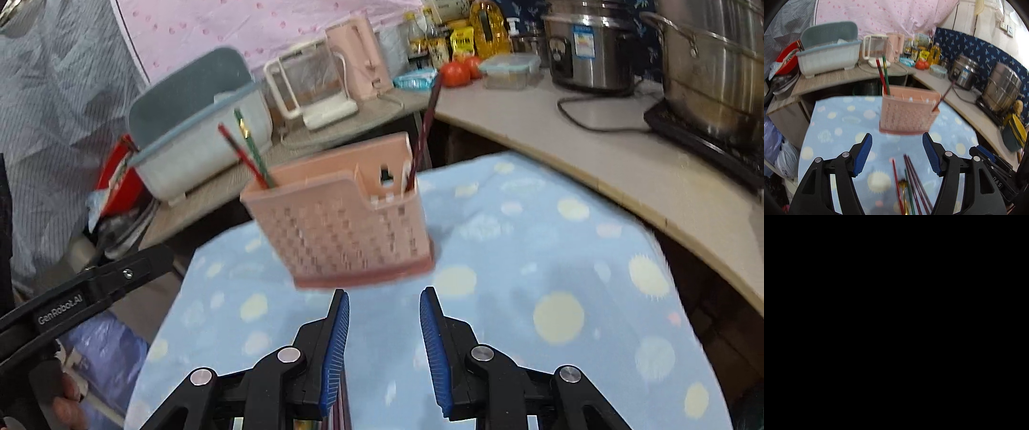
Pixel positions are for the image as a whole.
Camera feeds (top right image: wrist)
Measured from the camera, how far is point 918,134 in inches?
13.96

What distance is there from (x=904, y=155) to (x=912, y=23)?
115.6 centimetres

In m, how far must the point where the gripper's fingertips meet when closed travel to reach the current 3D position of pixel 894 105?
0.14

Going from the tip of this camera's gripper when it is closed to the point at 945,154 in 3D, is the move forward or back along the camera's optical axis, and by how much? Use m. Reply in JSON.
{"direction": "back", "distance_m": 0.058}

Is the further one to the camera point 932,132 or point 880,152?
point 932,132

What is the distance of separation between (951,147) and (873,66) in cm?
62.2

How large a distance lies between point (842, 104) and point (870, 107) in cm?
13.0

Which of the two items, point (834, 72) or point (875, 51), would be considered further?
point (875, 51)

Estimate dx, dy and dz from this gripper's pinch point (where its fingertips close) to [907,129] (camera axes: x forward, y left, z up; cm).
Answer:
(19.9, -3.4, -3.7)

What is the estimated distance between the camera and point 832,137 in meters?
0.28

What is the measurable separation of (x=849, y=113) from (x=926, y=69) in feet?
2.56

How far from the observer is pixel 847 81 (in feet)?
1.53

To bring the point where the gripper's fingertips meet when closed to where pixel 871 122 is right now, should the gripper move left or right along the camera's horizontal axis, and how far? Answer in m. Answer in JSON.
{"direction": "left", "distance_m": 0.094}

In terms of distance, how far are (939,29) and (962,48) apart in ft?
1.28

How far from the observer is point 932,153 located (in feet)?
0.27

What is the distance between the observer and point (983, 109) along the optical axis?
502 millimetres

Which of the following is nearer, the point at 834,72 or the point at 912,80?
the point at 834,72

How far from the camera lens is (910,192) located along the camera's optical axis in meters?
0.20

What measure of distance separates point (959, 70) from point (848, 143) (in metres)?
0.85

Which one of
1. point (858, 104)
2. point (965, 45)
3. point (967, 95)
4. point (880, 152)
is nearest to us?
point (880, 152)

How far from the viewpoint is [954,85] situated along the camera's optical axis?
722 millimetres

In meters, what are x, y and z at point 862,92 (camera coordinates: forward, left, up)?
(0.752, 0.259, 0.113)

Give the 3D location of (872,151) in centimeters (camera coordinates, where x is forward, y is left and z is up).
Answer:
(27.7, 7.3, -13.1)

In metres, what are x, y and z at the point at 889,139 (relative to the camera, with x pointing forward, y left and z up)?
(0.321, 0.025, -0.104)

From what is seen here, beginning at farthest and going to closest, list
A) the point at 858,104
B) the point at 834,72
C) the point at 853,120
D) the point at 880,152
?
the point at 834,72 → the point at 858,104 → the point at 853,120 → the point at 880,152

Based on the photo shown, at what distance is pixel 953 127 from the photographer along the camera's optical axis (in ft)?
1.34

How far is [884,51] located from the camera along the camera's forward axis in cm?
72.4
